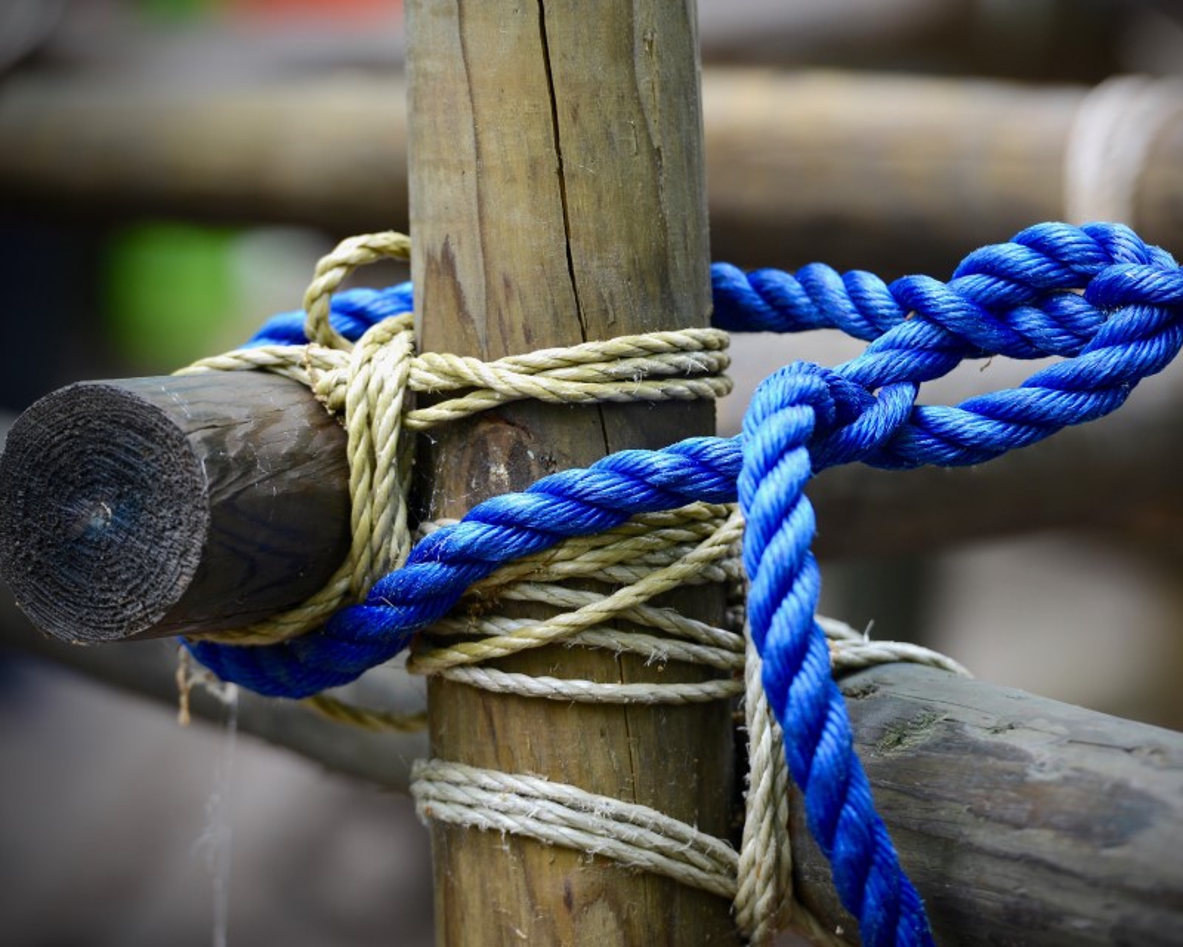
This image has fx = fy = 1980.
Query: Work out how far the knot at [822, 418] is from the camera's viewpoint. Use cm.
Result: 52.5 centimeters
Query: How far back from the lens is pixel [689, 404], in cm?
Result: 57.0 centimeters
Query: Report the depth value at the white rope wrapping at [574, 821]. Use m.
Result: 0.547 meters
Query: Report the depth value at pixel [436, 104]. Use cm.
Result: 55.3 centimeters
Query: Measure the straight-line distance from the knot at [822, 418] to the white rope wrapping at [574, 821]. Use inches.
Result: 5.2 inches
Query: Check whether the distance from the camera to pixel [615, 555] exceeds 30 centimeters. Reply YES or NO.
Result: YES
